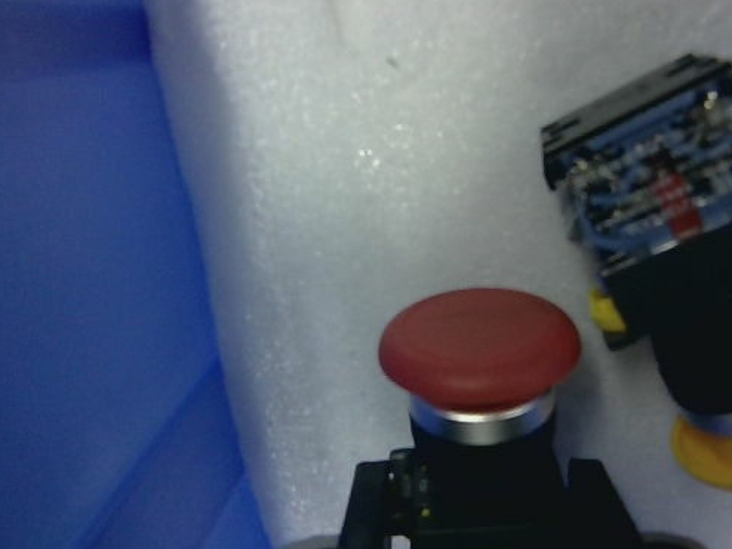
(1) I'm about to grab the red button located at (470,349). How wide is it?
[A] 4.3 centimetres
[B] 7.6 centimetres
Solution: A
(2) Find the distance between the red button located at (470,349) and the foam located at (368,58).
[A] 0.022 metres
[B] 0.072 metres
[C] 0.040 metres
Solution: B
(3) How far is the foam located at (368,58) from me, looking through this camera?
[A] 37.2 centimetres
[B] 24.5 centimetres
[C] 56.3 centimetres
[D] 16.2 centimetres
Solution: D
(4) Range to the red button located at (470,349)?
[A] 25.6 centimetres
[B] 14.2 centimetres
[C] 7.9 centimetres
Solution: B
